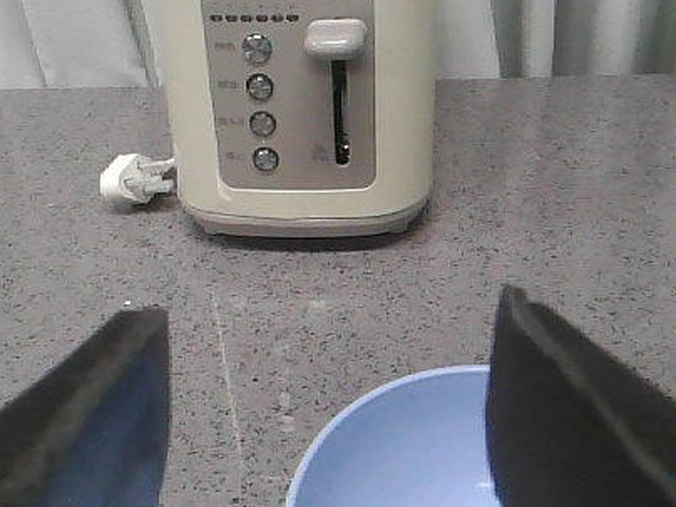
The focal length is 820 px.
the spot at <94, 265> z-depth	0.47m
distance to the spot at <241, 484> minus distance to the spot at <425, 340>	-0.07m
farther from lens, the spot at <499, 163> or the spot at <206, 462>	The spot at <499, 163>
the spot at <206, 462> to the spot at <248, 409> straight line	0.03m
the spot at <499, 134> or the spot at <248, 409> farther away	The spot at <499, 134>
